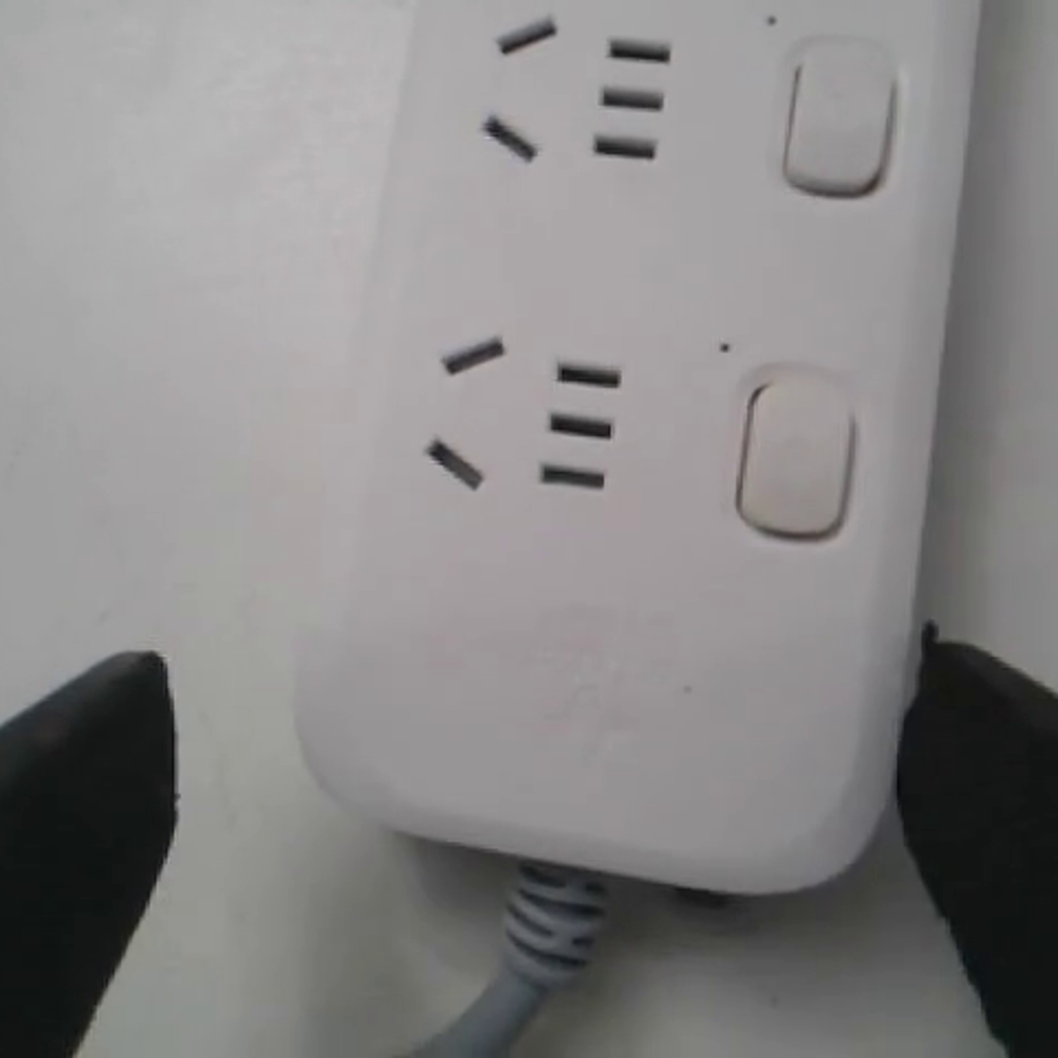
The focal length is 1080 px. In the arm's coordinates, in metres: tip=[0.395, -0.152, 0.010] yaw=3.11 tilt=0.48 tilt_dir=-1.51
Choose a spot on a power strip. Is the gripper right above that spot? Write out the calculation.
Power strip: at (609, 638)
Going straight down, the gripper lands at: (544, 767)
Error right in the image ≈ 0.008 m
Error up in the image ≈ 0.014 m
Image right, in the arm's axes = (cos(yaw), sin(yaw)) = (cos(3.11), sin(3.11)) = (-1.000, 0.032)
Image up, in the arm's axes = (-sin(yaw), cos(yaw)) = (-0.032, -1.000)
Move = error right * image right + error up * image up = 0.008 * (-1.000, 0.032) + 0.014 * (-0.032, -1.000) = (-0.008, -0.014) m
Goal = tip + move = (0.395, -0.152) + (-0.008, -0.014) = (0.387, -0.166) m
Distance to move = sqrt((-0.008)^2 + (-0.014)^2) = 0.016 m
Lined up (within 0.02 m)? 0.016 < 0.02, so yes
